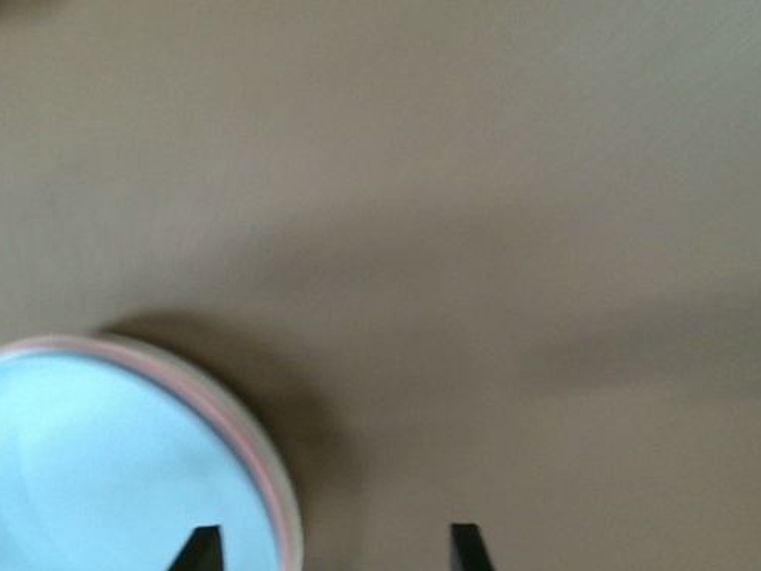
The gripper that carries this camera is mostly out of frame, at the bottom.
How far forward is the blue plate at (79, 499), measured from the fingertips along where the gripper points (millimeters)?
~139mm
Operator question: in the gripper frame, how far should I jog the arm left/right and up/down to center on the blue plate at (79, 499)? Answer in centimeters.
left by 14.1cm; down by 4.2cm
